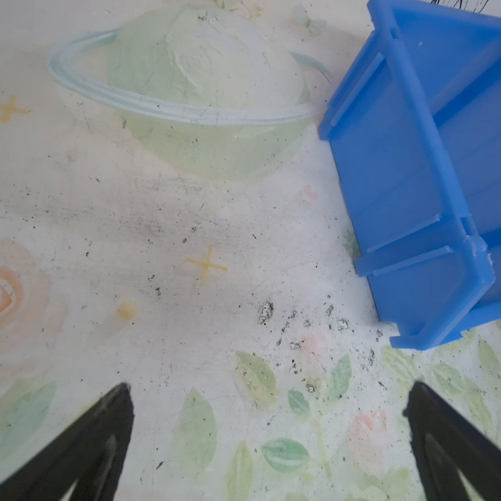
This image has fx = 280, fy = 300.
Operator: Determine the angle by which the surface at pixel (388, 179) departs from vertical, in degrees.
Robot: 2°
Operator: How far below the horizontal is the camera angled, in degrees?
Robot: 69°
